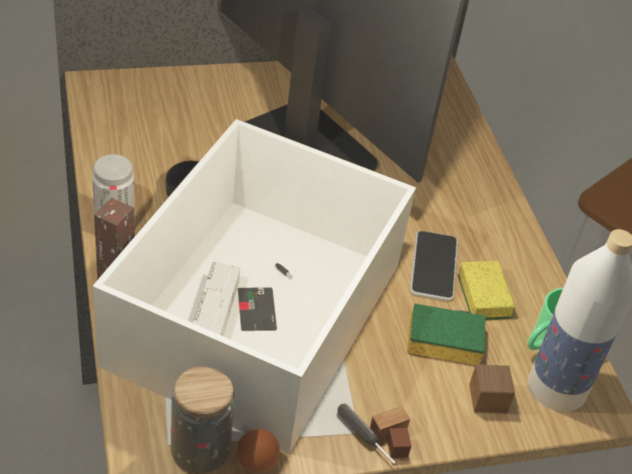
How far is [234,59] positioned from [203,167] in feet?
1.68

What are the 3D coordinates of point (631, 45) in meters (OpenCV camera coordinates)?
(1.150, -0.698, 3.966)

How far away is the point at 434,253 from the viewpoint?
174.8cm

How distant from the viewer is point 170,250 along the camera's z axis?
5.250 feet

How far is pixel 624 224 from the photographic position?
258.4cm

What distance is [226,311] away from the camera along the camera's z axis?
1.58m

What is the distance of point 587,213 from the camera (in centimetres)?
262.6

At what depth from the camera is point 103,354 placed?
150.3cm

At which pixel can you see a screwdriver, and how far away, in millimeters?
(359, 426), 1484 millimeters

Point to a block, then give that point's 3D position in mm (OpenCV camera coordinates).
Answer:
[389,422], at (101, 252, 1482)

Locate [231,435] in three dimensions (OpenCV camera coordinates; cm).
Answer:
(-11.0, 25.8, 141.4)

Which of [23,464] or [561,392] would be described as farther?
[23,464]

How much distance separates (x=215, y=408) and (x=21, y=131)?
2157 mm

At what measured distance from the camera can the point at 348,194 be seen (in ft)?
5.47

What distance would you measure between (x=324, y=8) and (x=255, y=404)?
645mm

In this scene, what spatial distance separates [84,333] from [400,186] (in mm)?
1164

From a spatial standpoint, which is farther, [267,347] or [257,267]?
[257,267]

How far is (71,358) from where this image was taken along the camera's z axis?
106.59 inches

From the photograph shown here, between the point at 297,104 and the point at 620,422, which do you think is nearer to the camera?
the point at 620,422
